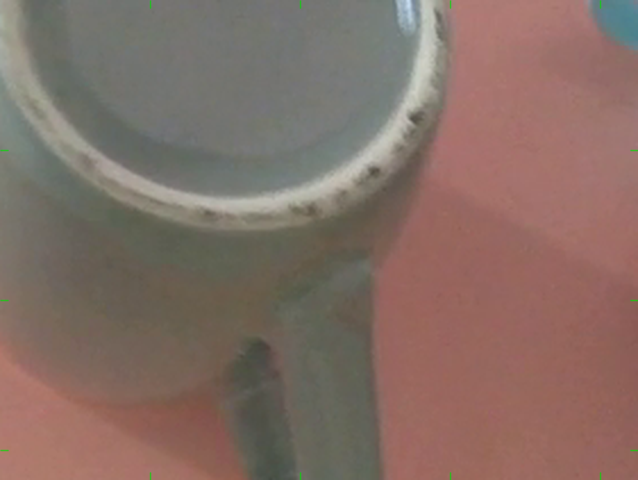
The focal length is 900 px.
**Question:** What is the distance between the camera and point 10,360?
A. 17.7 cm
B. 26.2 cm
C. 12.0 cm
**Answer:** A. 17.7 cm

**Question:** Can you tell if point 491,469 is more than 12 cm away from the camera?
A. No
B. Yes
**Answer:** B. Yes

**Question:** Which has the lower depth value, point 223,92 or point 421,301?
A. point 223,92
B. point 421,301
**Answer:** A. point 223,92

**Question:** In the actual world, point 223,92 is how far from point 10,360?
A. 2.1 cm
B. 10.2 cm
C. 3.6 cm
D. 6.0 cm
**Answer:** B. 10.2 cm

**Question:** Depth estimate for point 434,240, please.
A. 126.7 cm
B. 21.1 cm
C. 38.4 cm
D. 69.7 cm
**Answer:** B. 21.1 cm

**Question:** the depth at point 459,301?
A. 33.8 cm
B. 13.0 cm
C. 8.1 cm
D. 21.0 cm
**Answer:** D. 21.0 cm

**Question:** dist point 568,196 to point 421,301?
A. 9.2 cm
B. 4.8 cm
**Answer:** B. 4.8 cm

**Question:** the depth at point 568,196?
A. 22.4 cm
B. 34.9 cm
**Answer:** A. 22.4 cm

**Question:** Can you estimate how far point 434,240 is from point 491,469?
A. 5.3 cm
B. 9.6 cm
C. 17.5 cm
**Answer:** A. 5.3 cm

